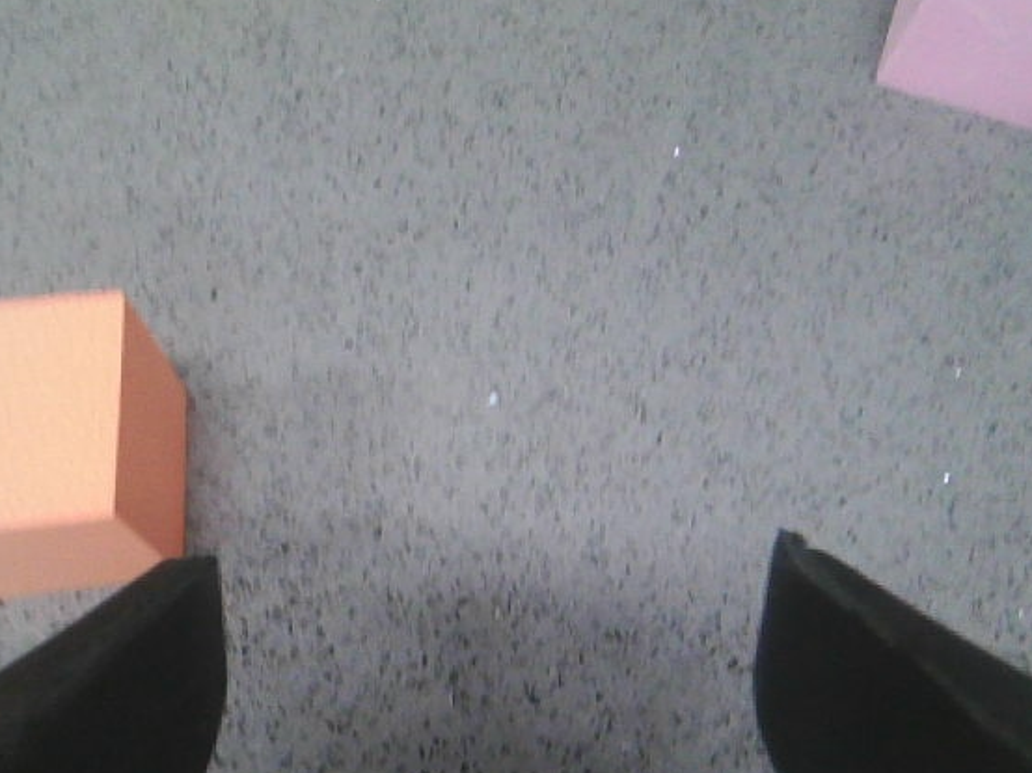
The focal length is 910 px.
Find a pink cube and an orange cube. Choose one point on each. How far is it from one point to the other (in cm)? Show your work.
Pink cube: pixel (1001, 58), depth ≈ 32.2 cm
Orange cube: pixel (40, 408), depth ≈ 21.6 cm
Gap across the image ≈ 30.9 cm
Depth gap = 32.2 - 21.6 = 10.6 cm
Distance = √(gap across the image² + depth gap²) = √(30.9² + 10.6²) = 32.7 cm
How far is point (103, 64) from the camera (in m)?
0.34
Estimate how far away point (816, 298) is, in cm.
30.9
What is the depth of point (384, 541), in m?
0.27
